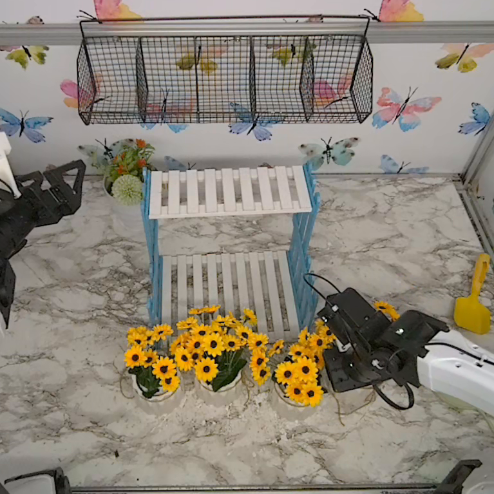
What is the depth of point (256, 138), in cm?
118.7
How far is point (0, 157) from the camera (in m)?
0.644
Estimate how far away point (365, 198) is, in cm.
119.7
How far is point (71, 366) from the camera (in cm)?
92.2
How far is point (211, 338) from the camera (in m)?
0.770
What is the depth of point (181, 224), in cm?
114.5
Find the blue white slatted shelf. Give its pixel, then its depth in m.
(241, 241), 1.114 m
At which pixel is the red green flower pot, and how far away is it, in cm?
(123, 183), 99.3 cm
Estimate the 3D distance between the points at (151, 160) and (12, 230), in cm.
49.8
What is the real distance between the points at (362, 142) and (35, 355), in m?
0.886
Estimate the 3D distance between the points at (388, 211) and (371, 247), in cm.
12.1
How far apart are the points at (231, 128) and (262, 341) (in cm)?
56.3
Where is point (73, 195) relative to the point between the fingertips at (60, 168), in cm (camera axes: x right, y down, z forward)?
3.5, 4.5, -5.5
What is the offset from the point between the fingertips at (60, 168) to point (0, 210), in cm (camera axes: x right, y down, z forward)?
-4.4, 6.7, -10.8
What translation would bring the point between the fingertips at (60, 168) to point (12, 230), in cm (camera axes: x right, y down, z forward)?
-2.8, 9.4, -11.1
